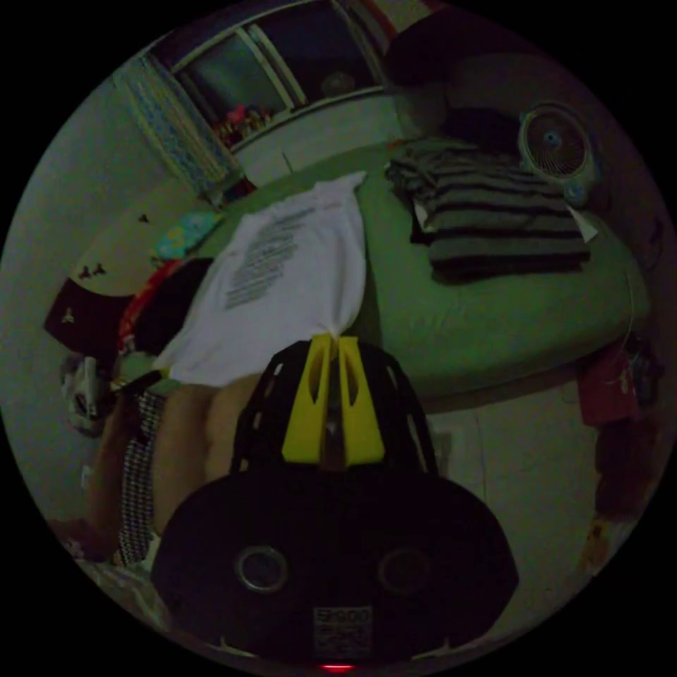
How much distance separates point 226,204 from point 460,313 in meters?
2.707

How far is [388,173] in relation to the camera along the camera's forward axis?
0.434 meters

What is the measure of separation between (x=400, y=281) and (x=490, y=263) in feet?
0.542

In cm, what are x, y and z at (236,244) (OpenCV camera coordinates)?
(-45.6, -44.7, 74.6)

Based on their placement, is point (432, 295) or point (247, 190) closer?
point (432, 295)

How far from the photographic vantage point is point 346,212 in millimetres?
511

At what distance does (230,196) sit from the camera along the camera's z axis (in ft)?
5.596

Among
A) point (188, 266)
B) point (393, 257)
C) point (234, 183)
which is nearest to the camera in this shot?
point (393, 257)

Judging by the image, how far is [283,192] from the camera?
1062 millimetres

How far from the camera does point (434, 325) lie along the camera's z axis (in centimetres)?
29.2

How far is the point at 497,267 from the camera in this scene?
26.0 centimetres

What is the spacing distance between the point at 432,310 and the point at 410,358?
3.40 inches

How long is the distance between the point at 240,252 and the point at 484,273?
31.48 inches

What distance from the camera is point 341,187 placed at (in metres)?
0.656

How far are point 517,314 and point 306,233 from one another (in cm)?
57.3

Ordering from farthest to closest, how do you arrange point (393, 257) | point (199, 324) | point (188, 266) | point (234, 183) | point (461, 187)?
point (234, 183), point (188, 266), point (199, 324), point (393, 257), point (461, 187)

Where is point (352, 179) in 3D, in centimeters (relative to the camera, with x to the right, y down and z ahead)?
(5.6, -70.3, 67.1)

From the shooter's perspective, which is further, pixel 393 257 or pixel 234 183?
pixel 234 183

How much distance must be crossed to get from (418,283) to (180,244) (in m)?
1.715

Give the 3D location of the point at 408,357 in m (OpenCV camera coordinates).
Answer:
(0.111, 0.018, 0.309)

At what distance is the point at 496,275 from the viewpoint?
27.3cm

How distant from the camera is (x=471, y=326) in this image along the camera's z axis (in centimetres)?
27.0
